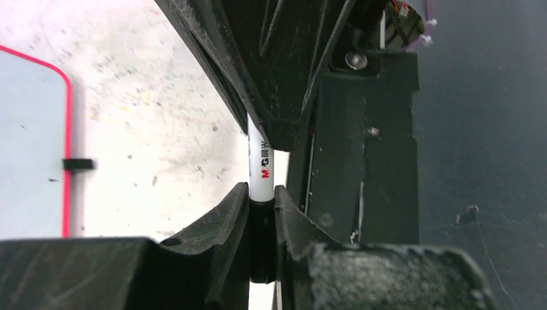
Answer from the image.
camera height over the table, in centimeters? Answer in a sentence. The lens's height over the table is 33.1 centimeters.
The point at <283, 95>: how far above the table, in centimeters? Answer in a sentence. The point at <283, 95> is 24.7 centimeters above the table.
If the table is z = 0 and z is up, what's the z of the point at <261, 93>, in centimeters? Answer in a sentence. Relative to the table, the height of the point at <261, 93> is 25.1 centimeters.
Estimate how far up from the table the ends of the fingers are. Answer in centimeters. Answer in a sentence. To bring its tips level with the table, the hand must descend 18.4 centimeters.
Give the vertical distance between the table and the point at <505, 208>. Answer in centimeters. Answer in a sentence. Measured up from the table, the point at <505, 208> is at 0.0 centimeters.
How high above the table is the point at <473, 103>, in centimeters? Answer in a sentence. The point at <473, 103> is 0.0 centimeters above the table.
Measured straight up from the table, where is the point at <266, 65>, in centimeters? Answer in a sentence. Measured up from the table, the point at <266, 65> is at 25.6 centimeters.
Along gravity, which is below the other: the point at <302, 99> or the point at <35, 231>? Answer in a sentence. Of the point at <302, 99> and the point at <35, 231>, the point at <35, 231> is lower.
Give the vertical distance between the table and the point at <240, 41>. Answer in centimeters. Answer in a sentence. Relative to the table, the height of the point at <240, 41> is 26.3 centimeters.
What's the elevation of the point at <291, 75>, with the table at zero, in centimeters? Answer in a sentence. The point at <291, 75> is 25.0 centimeters above the table.
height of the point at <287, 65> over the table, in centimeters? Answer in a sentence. The point at <287, 65> is 25.2 centimeters above the table.
